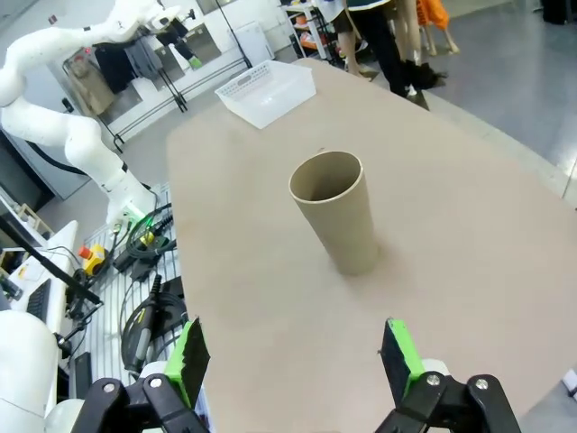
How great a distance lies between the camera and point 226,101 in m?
0.955

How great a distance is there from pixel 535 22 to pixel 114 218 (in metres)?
4.409

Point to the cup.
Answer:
(335,212)

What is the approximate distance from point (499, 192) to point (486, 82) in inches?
87.30

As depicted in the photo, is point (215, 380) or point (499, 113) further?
point (499, 113)

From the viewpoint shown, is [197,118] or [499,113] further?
[499,113]

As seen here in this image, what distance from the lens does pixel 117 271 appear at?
908 mm

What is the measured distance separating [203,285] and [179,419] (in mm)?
484

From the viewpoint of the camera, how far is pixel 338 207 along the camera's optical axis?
0.336 metres

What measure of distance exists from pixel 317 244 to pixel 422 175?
21.3cm

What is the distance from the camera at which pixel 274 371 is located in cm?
39.9

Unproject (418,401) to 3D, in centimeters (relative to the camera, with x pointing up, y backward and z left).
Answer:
(-4.8, -7.9, -3.6)

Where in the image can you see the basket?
(268, 93)

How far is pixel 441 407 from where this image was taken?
0.082m

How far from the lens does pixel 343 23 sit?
6.683ft

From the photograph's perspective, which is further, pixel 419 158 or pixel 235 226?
pixel 235 226

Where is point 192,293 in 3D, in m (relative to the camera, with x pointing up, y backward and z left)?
(-0.109, -0.538, 0.169)

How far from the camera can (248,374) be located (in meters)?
0.407

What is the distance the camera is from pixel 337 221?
35.3 centimetres
